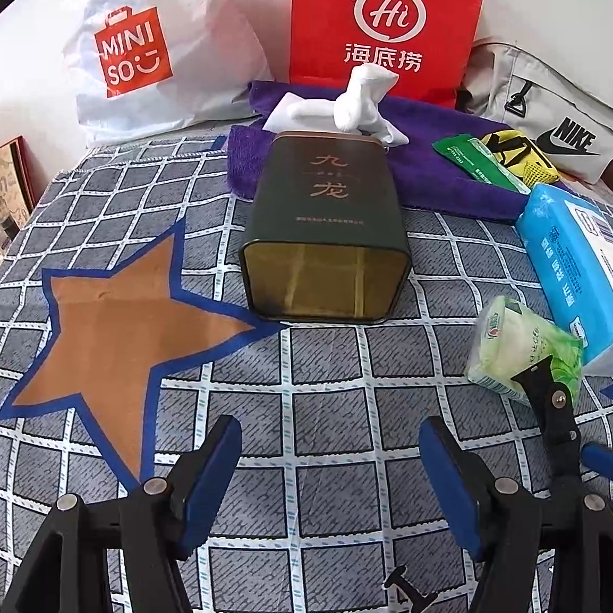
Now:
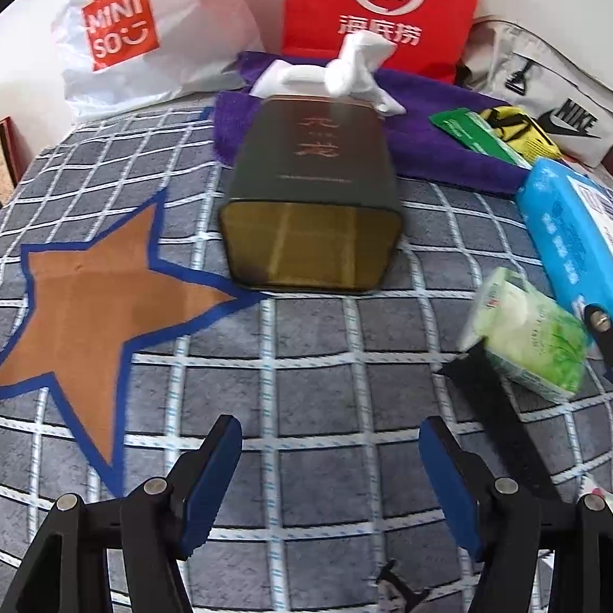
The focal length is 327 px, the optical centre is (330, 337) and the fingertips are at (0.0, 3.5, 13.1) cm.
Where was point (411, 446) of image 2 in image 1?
[417, 461]
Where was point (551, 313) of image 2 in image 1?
[547, 336]
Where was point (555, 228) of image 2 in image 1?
[552, 252]
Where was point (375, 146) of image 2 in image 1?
[382, 184]
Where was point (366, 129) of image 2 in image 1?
[373, 167]
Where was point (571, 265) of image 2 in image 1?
[568, 288]
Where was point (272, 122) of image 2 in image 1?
[285, 160]
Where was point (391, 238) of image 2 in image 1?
[399, 273]
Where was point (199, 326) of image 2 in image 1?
[222, 353]
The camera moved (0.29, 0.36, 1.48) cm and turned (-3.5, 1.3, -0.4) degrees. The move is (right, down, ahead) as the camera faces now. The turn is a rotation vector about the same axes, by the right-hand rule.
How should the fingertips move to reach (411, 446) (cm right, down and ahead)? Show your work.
Match in image 1: (417, 461)
Lens distortion: small
Corrected for the turn = (417, 461) rotated by (3.5, -1.3, 0.4) degrees = (407, 439)
Shift in y = 439 - 446 = -7 px, too small to triangulate
Estimated depth ≈ 13.9 cm
Right of the camera ≈ 3.6 cm
Down from the camera ≈ 4.9 cm
From the fingertips = (right, down, depth) - fingertips = (3.6, 4.9, 13.9) - (0.0, 3.5, 13.1) = (3.6, 1.4, 0.8) cm
Between the fingers? maybe
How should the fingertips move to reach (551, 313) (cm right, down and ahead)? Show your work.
Match in image 1: (547, 336)
Lens distortion: large, but it has little effect on this depth
Corrected for the turn = (547, 336) rotated by (3.5, -1.3, 0.4) degrees = (537, 318)
Shift in x = 537 - 551 = -14 px
Pixels from centre = 537 - 330 = 207 px
Depth = (focal length × move right - pixels from centre × move ahead) / shift = (327 × 0.29 - 207 × 1.48) / (-14) = (94.83 - 306.36) / (-14) = -211.53 / (-14) = 15.1 cm
Right of the camera ≈ 12.3 cm
Down from the camera ≈ -1.3 cm
From the fingertips = (right, down, depth) - fingertips = (12.3, -1.3, 15.1) - (0.0, 3.5, 13.1) = (12.3, -4.8, 2.0) cm
Between the fingers? no
